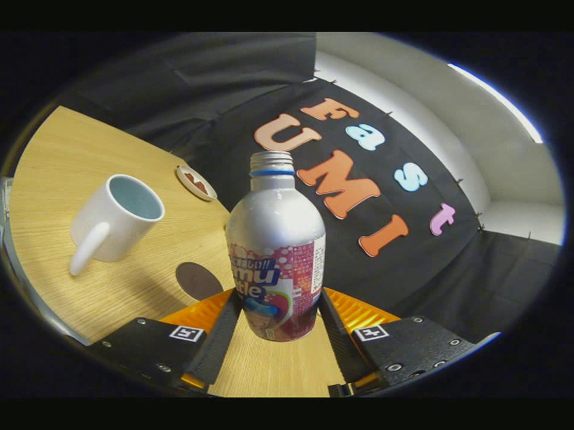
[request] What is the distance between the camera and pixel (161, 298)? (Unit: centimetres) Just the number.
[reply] 19.6
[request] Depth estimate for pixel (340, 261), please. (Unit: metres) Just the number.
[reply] 0.796
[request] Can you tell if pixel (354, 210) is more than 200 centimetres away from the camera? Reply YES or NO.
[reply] NO
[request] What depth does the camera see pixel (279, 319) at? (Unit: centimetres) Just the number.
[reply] 11.4
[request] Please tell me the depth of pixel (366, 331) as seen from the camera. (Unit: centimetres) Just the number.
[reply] 7.3
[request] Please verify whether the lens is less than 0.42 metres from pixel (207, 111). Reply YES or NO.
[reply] NO
